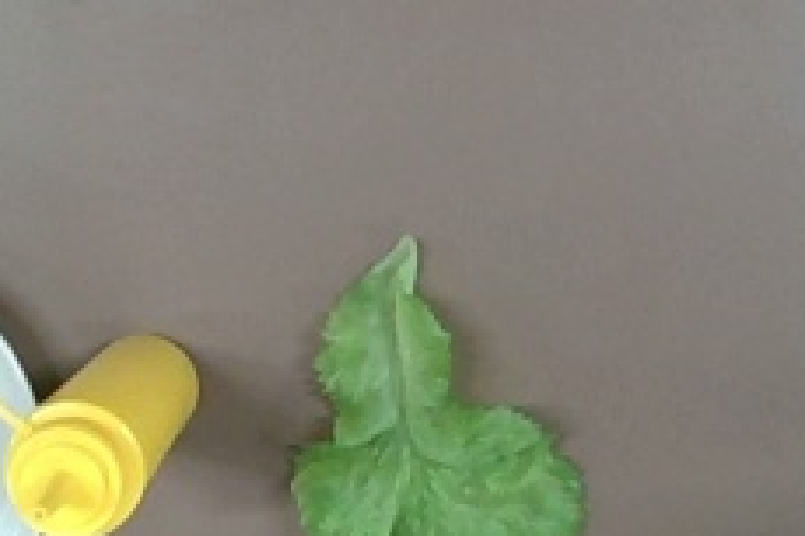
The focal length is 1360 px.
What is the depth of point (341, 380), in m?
0.574
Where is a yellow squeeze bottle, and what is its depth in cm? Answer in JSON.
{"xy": [99, 436], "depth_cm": 44.2}
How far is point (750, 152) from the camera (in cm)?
57.5
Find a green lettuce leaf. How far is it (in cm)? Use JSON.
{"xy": [442, 506], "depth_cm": 57.7}
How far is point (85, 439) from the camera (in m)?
0.436
